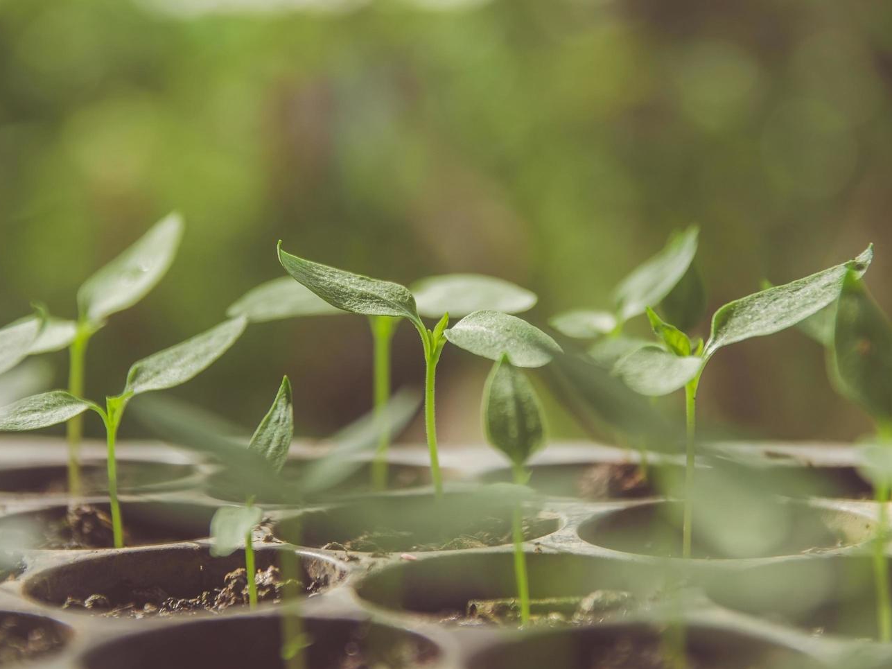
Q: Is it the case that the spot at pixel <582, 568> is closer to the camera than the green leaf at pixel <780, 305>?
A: no
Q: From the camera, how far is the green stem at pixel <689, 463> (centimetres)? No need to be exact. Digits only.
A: 26
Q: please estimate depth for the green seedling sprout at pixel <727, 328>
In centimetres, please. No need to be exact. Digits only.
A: 26
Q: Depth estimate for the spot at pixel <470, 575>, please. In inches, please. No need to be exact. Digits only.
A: 11
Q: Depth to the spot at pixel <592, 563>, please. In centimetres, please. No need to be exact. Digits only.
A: 28
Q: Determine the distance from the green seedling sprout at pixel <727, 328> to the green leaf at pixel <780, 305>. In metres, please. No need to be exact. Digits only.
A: 0.01
